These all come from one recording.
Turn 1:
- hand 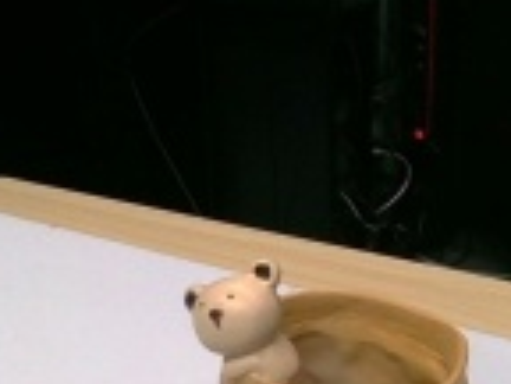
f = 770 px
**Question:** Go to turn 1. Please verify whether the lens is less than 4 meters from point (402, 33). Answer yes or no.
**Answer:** yes

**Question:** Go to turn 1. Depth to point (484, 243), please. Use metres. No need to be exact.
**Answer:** 1.7 meters

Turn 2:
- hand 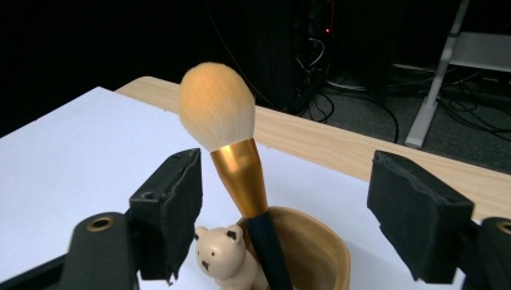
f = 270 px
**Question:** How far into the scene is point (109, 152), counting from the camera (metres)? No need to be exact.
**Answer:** 0.4 meters

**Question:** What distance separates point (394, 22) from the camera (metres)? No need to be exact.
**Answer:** 1.2 meters

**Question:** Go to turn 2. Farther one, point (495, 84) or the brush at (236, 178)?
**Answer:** point (495, 84)

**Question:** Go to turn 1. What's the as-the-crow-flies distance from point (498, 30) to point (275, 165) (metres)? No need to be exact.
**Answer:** 0.5 meters

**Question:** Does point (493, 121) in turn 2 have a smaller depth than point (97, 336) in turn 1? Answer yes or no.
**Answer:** no

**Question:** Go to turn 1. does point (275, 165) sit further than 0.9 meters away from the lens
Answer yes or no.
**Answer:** yes

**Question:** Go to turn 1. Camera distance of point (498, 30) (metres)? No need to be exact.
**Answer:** 1.5 meters

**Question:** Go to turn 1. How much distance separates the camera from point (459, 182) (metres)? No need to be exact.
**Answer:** 1.7 meters

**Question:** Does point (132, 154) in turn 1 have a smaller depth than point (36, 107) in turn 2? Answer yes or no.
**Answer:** no

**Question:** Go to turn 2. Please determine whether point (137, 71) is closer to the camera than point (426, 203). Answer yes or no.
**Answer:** no

